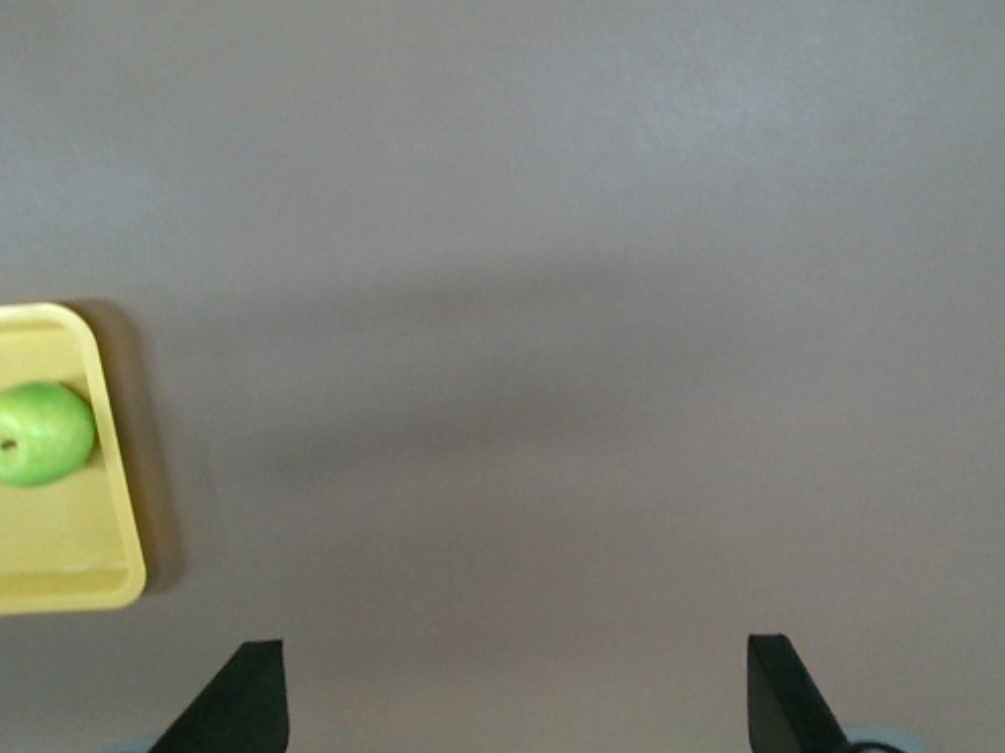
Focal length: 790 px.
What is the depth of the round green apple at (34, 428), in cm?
60.8
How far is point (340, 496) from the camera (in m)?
0.664
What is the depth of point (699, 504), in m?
0.648
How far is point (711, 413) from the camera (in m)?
0.629
